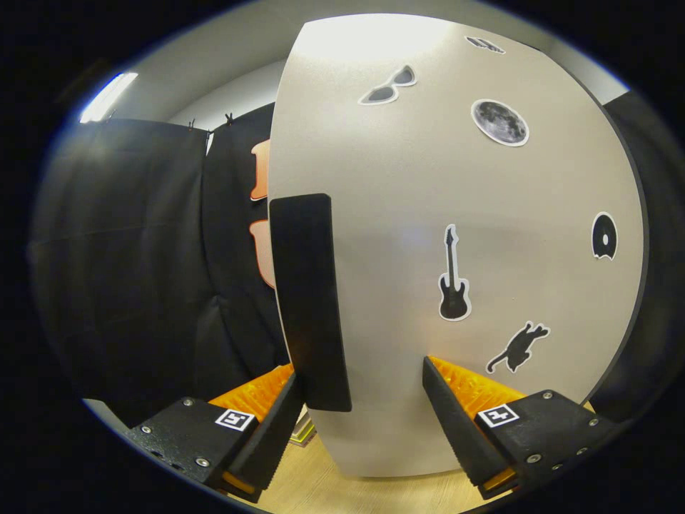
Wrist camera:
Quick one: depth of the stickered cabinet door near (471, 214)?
Roughly 4.7 in
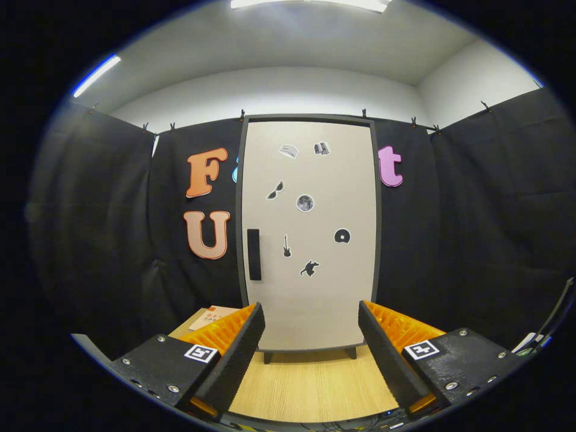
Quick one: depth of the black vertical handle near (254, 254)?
Roughly 14.6 in
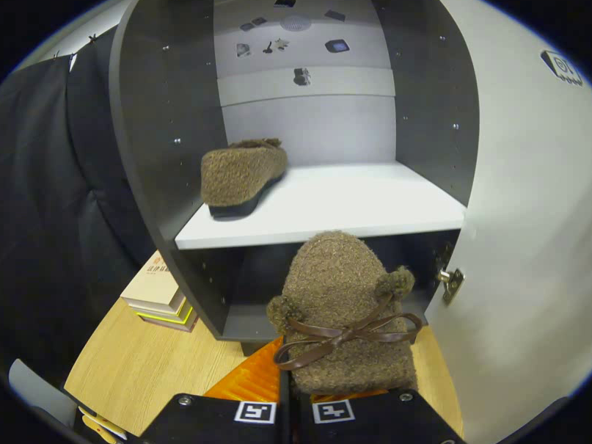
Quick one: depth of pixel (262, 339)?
Roughly 12.4 in
